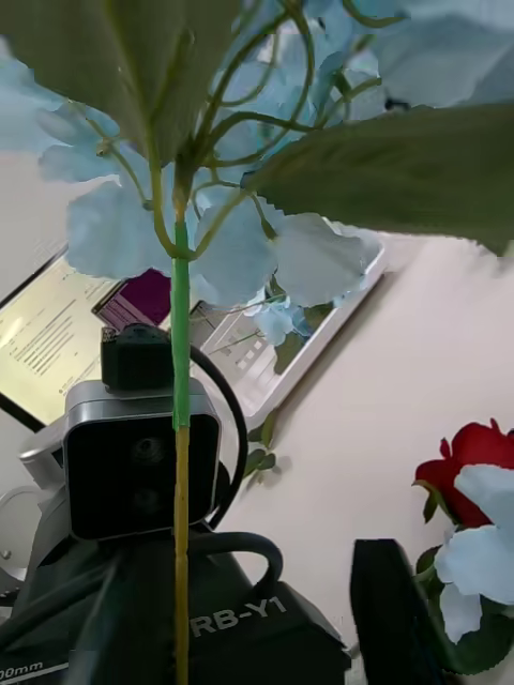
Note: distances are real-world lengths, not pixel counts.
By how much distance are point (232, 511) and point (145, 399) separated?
477mm

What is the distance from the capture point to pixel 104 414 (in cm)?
11.2

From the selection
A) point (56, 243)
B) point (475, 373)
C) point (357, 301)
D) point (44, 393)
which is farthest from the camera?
point (56, 243)

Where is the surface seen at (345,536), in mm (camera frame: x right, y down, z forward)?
(82, 168, 366)

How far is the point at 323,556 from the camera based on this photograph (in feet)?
1.217

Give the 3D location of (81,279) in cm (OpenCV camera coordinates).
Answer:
(-78.6, -29.8, 194.2)

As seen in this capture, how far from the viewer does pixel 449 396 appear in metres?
0.379

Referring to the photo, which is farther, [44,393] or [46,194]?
[46,194]

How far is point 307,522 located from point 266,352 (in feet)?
1.484

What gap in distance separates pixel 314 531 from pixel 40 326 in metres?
1.738

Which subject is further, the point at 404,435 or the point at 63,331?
the point at 63,331

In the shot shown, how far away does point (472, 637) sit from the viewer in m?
0.224

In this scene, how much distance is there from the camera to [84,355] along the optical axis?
6.105 ft

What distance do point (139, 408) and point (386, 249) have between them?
1.917 feet

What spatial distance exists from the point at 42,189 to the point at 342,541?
2183 mm

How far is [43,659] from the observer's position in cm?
10.6

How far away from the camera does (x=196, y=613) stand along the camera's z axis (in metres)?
0.124

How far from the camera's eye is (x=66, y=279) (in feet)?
6.278

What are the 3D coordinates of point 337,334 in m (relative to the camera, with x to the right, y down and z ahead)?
(0.134, -0.015, 0.656)

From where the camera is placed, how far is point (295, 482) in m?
0.483

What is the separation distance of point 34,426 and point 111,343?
1839 millimetres

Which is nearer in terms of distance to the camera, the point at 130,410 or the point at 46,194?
the point at 130,410

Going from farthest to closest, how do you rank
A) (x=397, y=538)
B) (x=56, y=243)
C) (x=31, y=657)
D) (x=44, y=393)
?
(x=56, y=243)
(x=44, y=393)
(x=397, y=538)
(x=31, y=657)
